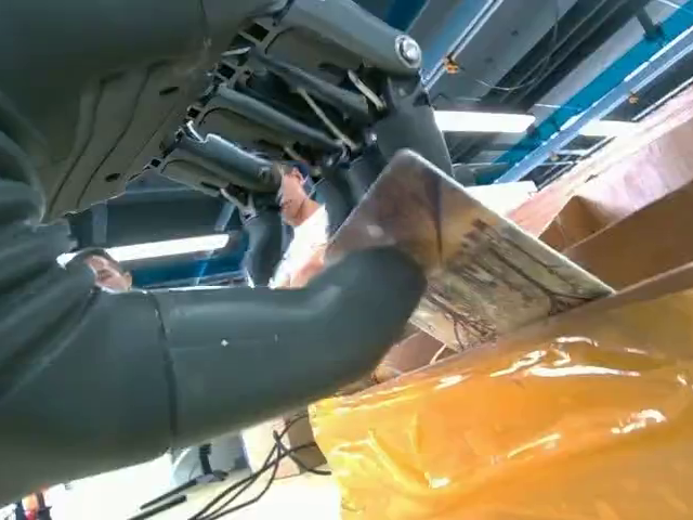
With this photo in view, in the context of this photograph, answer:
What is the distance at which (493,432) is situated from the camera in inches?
4.37

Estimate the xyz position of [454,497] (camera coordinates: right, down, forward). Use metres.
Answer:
(0.030, 0.066, 0.124)

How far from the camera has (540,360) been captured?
9.5 cm

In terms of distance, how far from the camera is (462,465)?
121 millimetres

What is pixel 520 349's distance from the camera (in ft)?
0.33

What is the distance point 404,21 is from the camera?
232.6cm

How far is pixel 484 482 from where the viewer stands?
114mm

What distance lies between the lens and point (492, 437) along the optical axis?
11.1 cm

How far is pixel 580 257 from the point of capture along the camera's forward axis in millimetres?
116

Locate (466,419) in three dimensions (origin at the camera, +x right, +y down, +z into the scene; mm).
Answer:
(31, 42, 118)

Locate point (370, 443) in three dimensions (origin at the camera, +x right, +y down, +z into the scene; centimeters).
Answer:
(0.9, 6.3, 15.9)

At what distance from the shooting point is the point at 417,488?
0.453 feet
